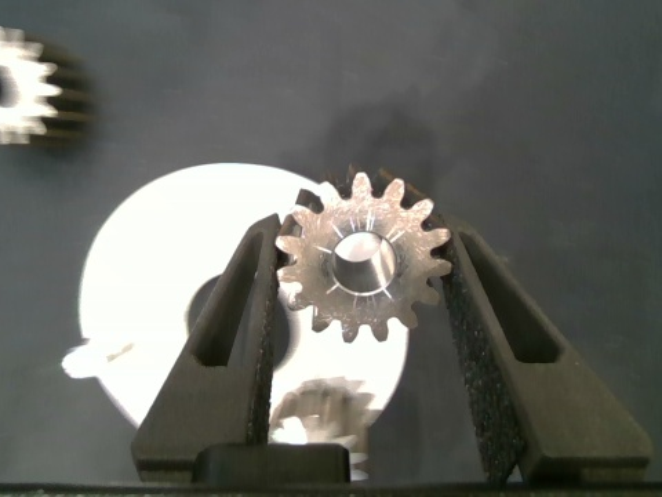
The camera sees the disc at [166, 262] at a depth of 185 mm.
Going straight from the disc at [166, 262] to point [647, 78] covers 195 mm.
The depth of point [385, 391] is 191 mm.
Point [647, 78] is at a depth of 163 mm.
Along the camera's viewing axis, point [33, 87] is 155 mm out.
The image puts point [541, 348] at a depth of 85 mm.
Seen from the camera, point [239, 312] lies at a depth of 92 mm.
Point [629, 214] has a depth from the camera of 173 mm.
